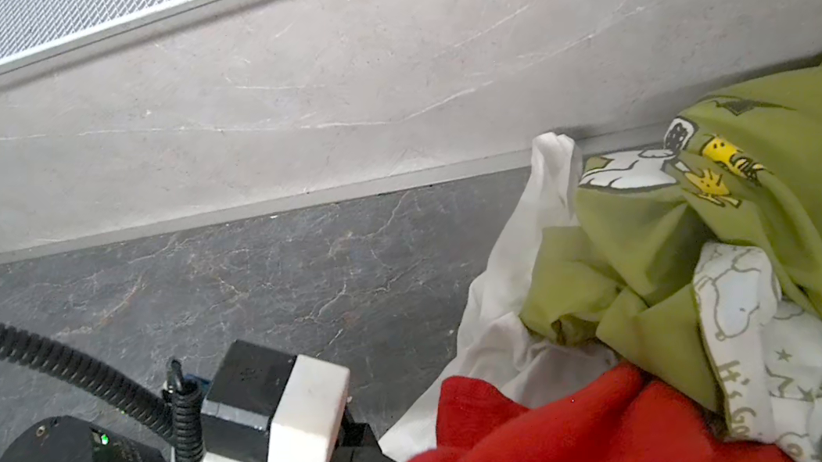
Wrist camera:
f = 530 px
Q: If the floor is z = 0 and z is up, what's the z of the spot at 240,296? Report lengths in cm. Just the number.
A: 0.0
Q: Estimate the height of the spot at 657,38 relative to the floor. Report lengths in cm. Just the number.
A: 8.1
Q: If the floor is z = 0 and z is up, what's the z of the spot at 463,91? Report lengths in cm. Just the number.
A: 7.6
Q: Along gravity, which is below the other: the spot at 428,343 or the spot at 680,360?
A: spot at 428,343
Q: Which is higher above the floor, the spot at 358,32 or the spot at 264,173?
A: spot at 358,32
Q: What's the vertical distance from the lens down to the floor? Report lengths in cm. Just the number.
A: 42.3
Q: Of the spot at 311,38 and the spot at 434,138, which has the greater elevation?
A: spot at 311,38
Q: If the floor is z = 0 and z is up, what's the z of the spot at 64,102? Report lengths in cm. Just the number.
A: 17.6
